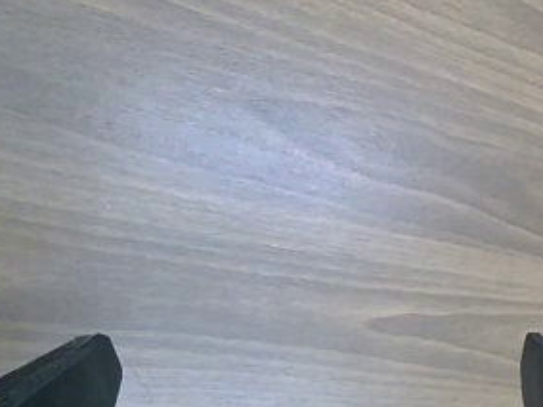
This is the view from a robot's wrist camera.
Depth reading at the spot at <161, 92>? Round it. -> 24 centimeters.
Range to the spot at <186, 360>? Round it. -> Looks like 25 centimeters.
Determine the distance from the spot at <190, 304> to the spot at <161, 92>. Round it. -> Around 7 centimeters, point to point.
does the spot at <419, 142> exceed 18 centimeters in distance from the camera
Return a boolean. -> true
How far away does the spot at <310, 88> sit from the point where this was shot? Round it. -> 27 centimeters from the camera.
